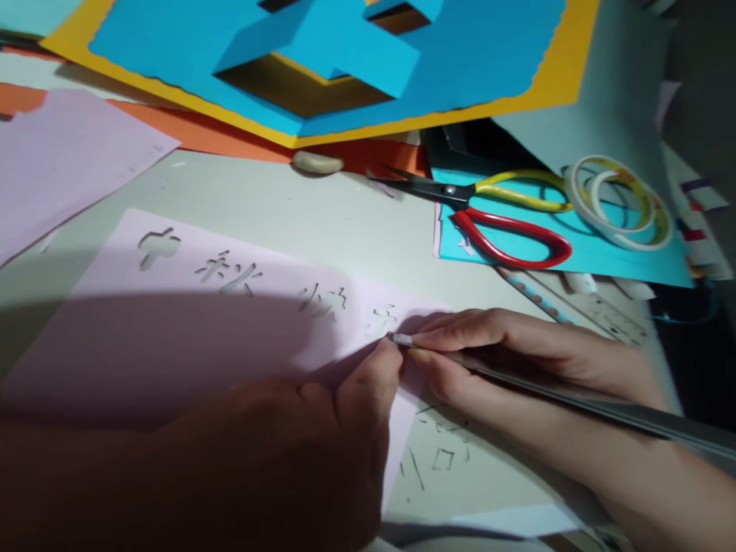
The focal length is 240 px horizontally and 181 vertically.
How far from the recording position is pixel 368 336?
153mm

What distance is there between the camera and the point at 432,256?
0.601ft

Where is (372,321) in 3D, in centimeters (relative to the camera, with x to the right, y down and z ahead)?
(0.2, 3.9, 15.6)

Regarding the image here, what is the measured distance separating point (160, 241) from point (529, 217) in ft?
0.856

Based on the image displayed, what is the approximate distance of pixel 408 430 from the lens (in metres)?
0.147

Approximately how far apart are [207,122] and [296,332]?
0.198 m

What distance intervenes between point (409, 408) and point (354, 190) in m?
0.193

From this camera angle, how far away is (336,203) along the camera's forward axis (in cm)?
16.7

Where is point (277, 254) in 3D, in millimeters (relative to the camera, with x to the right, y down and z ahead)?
(-56, -17, 141)

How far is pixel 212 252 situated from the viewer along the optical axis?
0.419ft

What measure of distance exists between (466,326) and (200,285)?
0.145 meters

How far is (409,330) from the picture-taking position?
163 mm

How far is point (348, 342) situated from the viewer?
14.8 centimetres

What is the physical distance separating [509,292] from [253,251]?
0.188 metres

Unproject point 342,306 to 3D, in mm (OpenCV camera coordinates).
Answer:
(-17, 26, 151)

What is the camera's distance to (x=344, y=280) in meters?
0.154

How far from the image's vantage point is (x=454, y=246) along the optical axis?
0.188 meters
